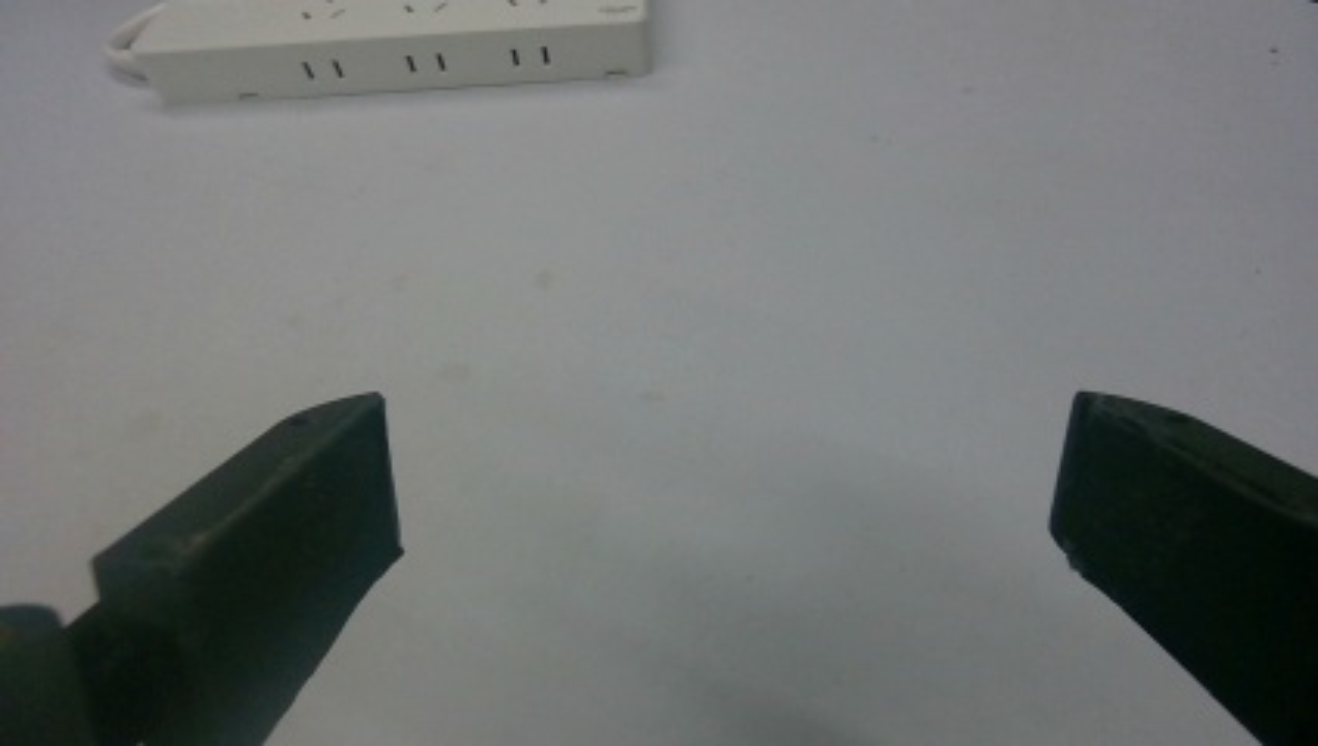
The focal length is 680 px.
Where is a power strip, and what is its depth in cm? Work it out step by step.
Position in the image: (222, 51)
Opposite edges: (132, 51), (648, 51)
Size in the image = 648 - 132 = 516 px
Actual size ≈ 21.2 cm
Distance = focal length × actual size / size in the image = 680 × 21.2 / 516 = 27.9 cm
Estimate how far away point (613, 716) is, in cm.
14.2
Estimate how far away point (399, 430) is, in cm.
18.7
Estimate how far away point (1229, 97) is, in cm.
25.5
